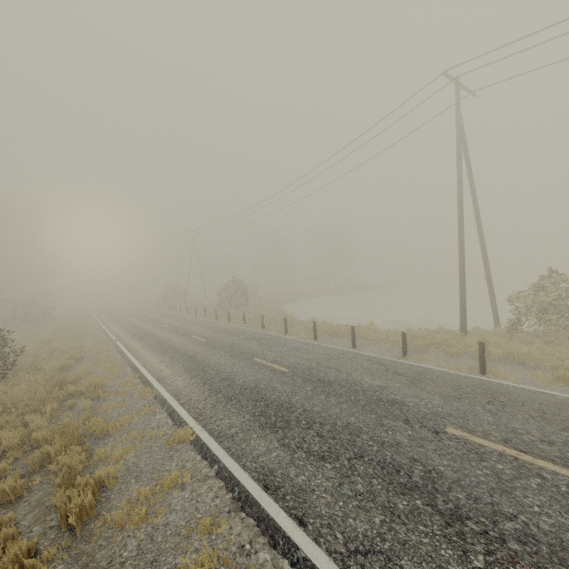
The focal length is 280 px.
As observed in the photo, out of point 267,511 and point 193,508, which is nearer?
point 267,511

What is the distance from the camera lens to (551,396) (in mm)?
6914

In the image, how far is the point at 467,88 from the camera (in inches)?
536

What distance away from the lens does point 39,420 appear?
285 inches

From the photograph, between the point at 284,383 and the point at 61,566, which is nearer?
the point at 61,566

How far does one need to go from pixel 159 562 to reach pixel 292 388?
5.02 m

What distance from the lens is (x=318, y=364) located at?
33.6 feet

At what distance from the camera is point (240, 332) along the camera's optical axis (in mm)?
17562

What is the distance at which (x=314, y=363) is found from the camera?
10.5 meters

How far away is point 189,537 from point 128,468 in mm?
2389

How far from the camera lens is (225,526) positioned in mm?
4156

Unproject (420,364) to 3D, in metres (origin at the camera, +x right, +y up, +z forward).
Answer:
(4.91, -2.86, 10.24)

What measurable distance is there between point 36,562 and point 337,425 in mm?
5019

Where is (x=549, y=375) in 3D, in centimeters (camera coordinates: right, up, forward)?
(795, -273, 852)

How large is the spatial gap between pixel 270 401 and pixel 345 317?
17.0 meters

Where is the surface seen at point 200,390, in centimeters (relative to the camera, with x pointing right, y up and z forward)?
(-261, -330, 884)

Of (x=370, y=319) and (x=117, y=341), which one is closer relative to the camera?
(x=117, y=341)

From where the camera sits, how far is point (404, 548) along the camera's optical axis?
11.2ft

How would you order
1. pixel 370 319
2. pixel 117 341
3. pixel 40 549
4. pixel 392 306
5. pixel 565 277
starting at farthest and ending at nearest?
pixel 392 306
pixel 370 319
pixel 117 341
pixel 565 277
pixel 40 549

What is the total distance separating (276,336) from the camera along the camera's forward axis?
16.0 meters

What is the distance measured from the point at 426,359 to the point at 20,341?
82.5ft

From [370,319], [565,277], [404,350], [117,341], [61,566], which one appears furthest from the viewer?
[370,319]

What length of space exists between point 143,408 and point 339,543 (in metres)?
6.81
